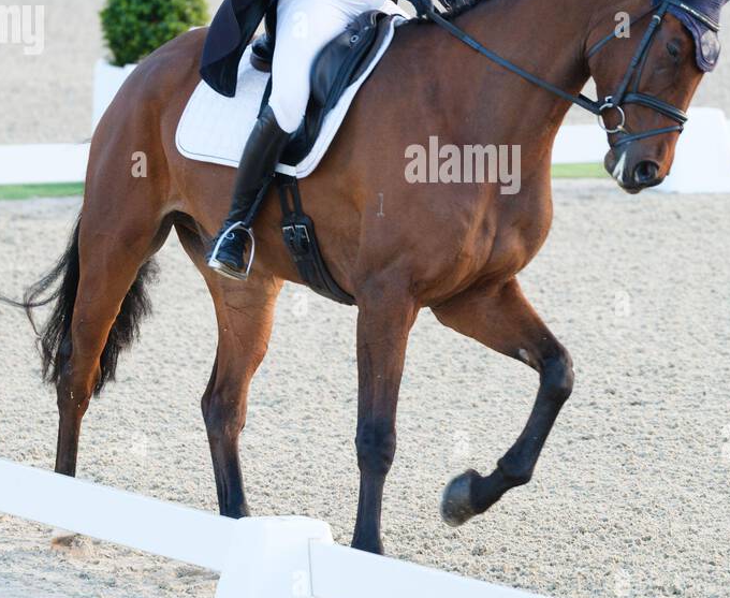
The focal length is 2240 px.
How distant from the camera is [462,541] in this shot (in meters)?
6.85

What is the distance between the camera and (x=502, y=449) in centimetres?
767

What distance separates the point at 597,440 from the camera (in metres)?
7.83

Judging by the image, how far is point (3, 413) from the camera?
8.35 meters

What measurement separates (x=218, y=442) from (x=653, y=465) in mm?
1495

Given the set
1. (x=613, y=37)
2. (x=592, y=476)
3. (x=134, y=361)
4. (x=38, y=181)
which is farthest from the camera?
(x=38, y=181)

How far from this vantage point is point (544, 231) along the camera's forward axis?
653 cm

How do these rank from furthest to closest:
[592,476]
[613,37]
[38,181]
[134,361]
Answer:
[38,181] > [134,361] > [592,476] > [613,37]

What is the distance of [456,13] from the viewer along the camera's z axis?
6624 millimetres

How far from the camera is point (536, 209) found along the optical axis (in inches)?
254

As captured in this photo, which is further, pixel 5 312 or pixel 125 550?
pixel 5 312

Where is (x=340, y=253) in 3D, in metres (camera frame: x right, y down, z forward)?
(-0.07, -0.14, 6.70)

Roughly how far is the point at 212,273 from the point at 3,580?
1.21m

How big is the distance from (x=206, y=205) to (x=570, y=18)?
137 cm

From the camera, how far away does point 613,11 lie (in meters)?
6.25

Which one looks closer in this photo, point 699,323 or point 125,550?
point 125,550

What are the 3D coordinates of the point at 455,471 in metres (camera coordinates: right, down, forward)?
(0.30, 0.58, 7.52)

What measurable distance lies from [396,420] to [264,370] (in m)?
1.26

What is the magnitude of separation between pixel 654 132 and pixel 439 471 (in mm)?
1907

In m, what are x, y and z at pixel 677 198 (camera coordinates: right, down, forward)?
(1.65, -0.53, 11.73)

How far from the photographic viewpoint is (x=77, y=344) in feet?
24.4

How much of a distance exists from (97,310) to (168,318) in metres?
2.37

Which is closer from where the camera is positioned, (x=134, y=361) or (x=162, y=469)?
(x=162, y=469)
